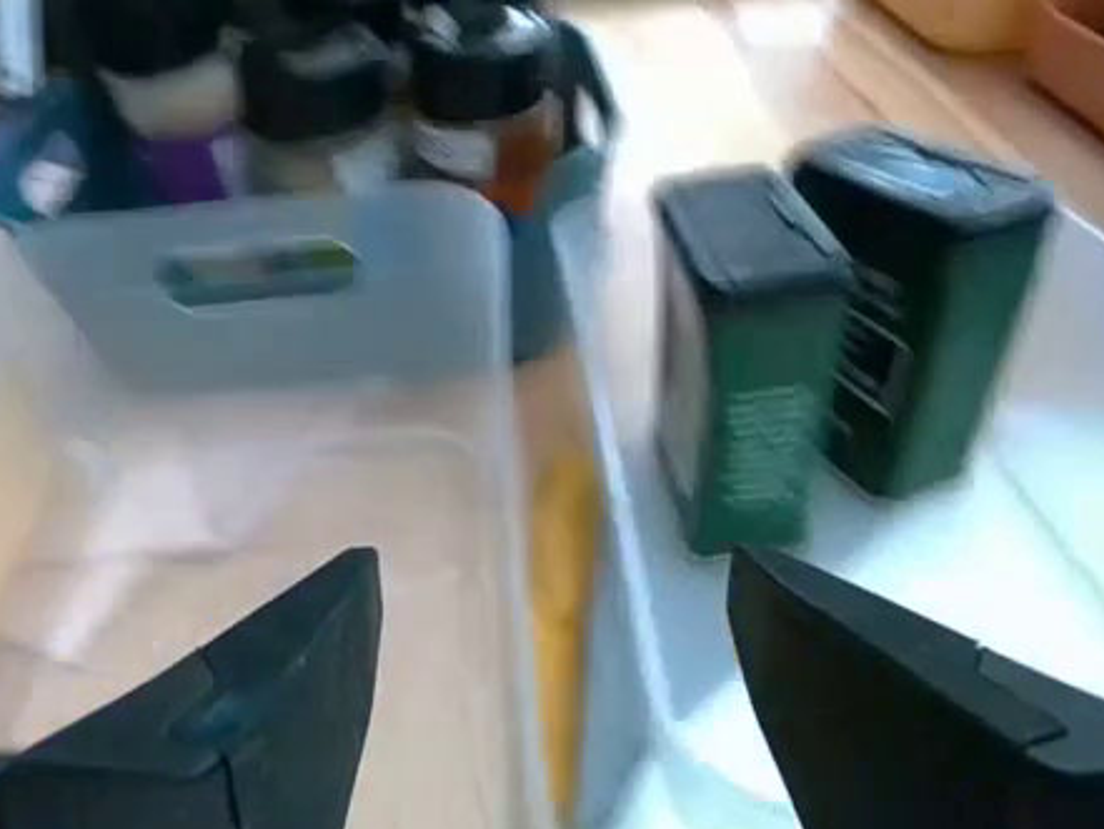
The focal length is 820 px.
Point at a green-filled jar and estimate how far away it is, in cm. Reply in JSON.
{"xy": [937, 216], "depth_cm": 17.2}
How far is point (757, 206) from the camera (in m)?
0.183
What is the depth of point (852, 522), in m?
0.220
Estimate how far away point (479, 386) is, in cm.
26.8
